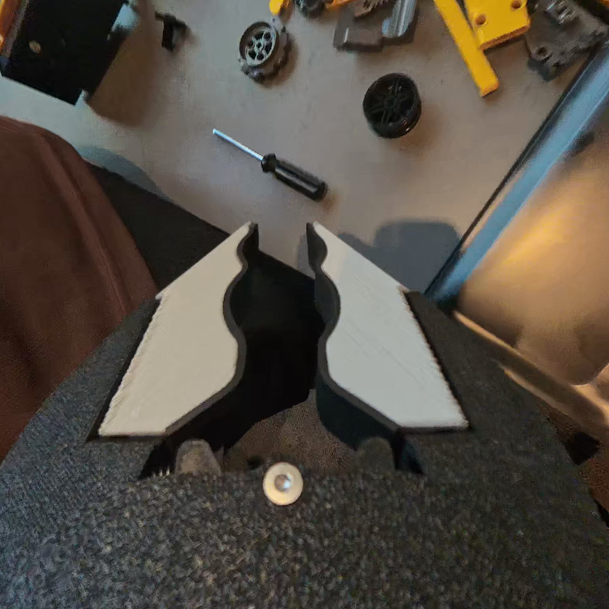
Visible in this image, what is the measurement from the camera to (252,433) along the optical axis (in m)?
0.967

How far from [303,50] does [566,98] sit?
0.517 ft

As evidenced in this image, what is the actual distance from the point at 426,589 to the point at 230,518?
26 mm

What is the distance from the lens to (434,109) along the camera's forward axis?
0.194m

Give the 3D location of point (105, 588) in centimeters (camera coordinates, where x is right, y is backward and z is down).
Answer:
(-2.4, -4.5, 3.3)

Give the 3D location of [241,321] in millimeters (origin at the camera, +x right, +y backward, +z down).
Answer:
(-43, -228, 8)

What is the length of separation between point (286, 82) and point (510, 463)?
0.249 m

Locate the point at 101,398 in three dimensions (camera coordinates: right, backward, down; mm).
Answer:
(-40, -68, 18)

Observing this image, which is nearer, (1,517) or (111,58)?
(1,517)

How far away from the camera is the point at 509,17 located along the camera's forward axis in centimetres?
16.2

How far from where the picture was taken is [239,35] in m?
0.232

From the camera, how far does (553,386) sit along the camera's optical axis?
0.188 meters

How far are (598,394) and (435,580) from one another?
182 millimetres

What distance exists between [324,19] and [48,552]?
27.9 cm

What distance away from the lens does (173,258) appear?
23.0 cm

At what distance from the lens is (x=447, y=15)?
0.580 ft

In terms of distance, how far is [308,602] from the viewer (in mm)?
46

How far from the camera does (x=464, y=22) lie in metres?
0.175

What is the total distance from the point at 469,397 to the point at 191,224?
0.236 metres
